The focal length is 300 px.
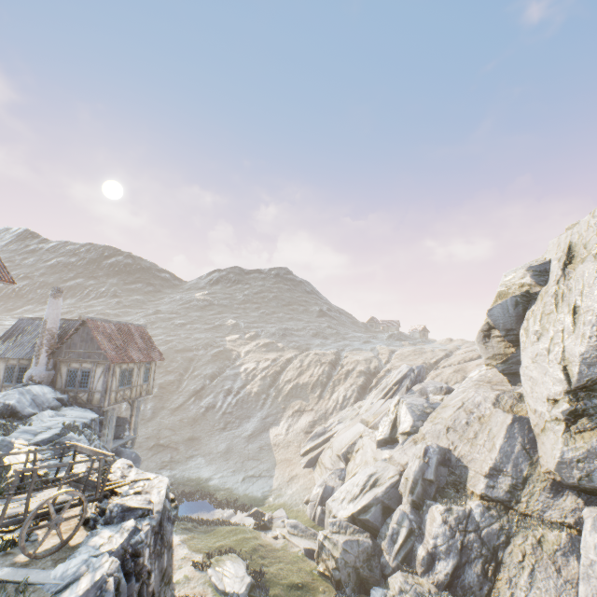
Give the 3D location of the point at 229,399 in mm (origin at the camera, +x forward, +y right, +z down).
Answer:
(46688, -10724, 15830)

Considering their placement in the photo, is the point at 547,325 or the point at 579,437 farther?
the point at 547,325

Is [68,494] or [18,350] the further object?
[18,350]

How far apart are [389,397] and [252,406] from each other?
21809mm

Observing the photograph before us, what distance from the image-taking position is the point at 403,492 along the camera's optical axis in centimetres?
1978

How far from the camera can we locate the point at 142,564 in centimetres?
638

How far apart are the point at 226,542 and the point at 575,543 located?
19138mm

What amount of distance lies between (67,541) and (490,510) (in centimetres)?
1882

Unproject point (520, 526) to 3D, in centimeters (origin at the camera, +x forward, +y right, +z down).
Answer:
(1463, 1091, 1118)

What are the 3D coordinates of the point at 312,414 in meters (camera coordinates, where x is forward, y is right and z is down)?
(42.66, 2.07, 16.60)

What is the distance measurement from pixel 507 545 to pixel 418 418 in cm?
1112

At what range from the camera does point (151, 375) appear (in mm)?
26141

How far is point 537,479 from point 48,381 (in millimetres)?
30126

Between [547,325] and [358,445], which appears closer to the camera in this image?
[547,325]

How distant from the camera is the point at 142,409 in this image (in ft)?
140

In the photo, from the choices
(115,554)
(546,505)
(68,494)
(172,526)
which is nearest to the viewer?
(115,554)

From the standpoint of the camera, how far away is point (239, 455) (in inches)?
1398

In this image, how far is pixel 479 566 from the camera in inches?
573

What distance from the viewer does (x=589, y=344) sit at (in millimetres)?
13156

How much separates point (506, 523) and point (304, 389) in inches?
1395

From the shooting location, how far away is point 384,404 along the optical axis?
32.8 metres

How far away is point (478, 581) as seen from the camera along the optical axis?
46.6 feet

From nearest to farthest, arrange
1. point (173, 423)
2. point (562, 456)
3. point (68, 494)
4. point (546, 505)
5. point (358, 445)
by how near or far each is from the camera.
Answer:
point (68, 494) → point (562, 456) → point (546, 505) → point (358, 445) → point (173, 423)
